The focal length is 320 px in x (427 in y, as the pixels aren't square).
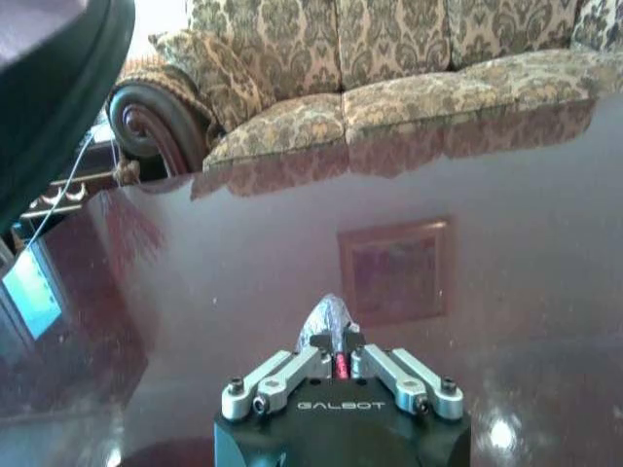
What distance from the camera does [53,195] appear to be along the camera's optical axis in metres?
1.385

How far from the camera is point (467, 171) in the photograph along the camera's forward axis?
55.1cm

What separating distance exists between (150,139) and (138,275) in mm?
874

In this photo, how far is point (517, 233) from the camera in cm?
39.2

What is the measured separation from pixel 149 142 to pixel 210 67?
0.328 meters

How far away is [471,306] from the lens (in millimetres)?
314

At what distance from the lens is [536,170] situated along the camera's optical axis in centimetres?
51.0

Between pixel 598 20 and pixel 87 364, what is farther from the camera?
pixel 598 20

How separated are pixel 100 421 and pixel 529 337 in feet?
1.271

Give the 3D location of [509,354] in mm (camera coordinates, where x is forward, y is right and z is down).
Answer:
(267, 164, 74)

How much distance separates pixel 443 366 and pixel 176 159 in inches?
46.49

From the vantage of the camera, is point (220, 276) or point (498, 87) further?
point (498, 87)

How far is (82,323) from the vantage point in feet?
1.313

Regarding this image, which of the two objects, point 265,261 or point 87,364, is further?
point 265,261

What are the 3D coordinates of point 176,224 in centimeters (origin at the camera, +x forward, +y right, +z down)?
(58.7, -25.8, -2.0)

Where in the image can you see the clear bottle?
(328,330)

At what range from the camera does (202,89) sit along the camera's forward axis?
4.118ft

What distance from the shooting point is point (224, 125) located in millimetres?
1264
